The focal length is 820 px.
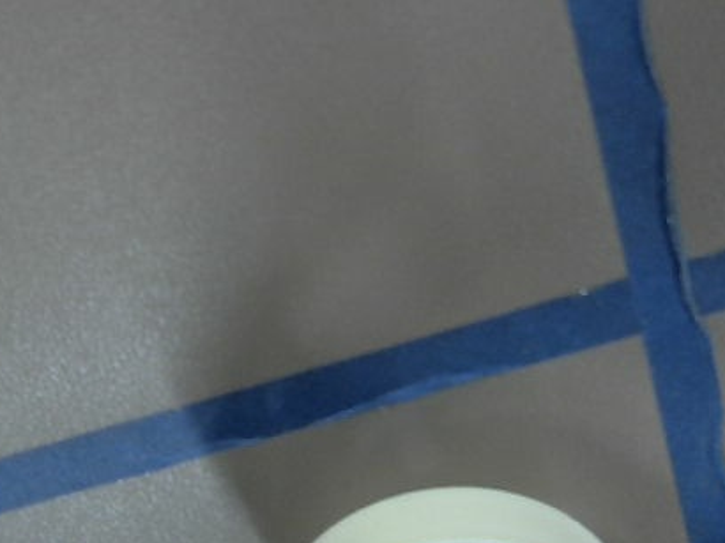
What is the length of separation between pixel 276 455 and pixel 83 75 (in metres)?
0.07

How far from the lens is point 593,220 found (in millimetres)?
130

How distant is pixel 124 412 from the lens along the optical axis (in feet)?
0.48

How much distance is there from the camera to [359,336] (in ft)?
0.46

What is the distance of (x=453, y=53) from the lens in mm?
123

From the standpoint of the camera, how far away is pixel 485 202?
0.426ft

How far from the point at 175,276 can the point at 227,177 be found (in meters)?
0.02

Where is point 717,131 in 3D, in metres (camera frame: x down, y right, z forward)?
(-0.022, 0.055, 0.125)

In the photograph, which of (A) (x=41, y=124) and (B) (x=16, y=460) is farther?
(B) (x=16, y=460)

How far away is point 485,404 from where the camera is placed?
5.70 inches

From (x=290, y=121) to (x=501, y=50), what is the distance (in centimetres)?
3.4

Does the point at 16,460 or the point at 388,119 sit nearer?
the point at 388,119

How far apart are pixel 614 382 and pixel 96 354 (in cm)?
8.9

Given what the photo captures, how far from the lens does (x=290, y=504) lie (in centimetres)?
15.5

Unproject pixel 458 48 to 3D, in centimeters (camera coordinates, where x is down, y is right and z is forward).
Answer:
(-3.4, 1.4, 12.3)

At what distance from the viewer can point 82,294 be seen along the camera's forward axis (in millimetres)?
139

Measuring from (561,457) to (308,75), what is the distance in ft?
0.26

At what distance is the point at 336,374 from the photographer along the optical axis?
0.473 feet

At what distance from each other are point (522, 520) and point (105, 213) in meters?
0.09

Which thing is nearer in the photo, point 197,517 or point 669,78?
point 669,78

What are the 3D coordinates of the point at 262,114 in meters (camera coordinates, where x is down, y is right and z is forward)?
(-0.024, -0.015, 0.127)
